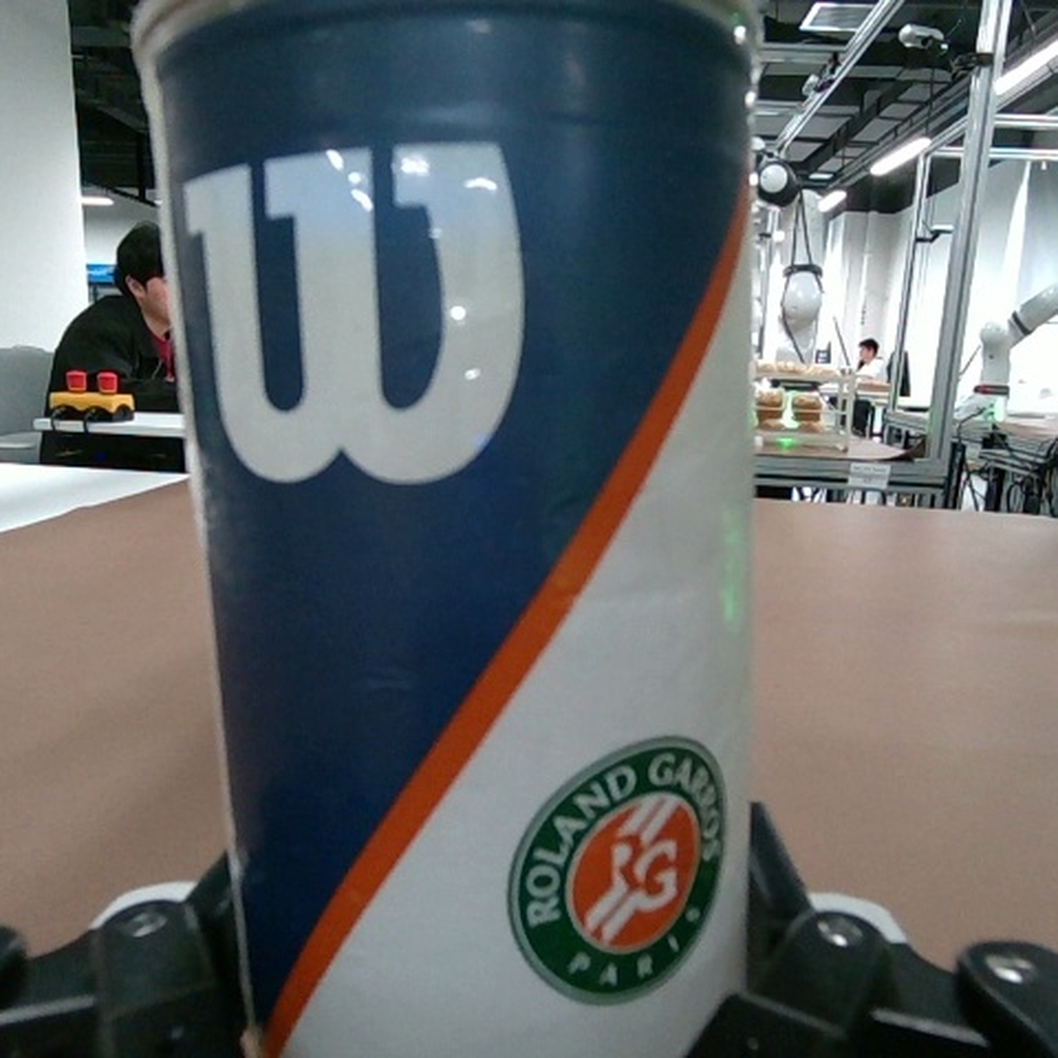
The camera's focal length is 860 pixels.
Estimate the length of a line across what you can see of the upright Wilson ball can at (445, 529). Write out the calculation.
True span ≈ 5.9 cm
Edges: (201, 529), (750, 529)
Span in pixels = 750 - 201 = 549 px
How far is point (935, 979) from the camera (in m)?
0.107
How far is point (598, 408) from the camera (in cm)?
7.9
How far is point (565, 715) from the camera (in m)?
0.083
